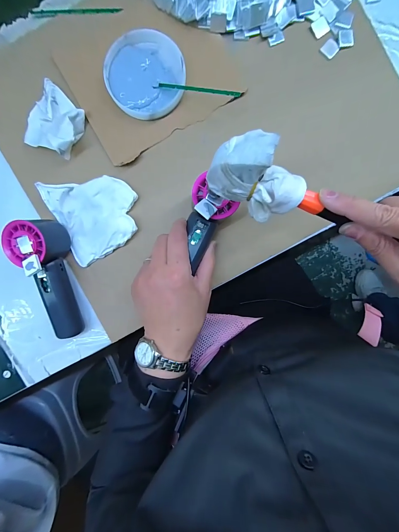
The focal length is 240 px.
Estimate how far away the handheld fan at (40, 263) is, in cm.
31.5
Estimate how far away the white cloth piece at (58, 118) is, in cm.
31.2
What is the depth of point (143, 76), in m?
0.307
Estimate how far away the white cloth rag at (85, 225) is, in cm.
32.6
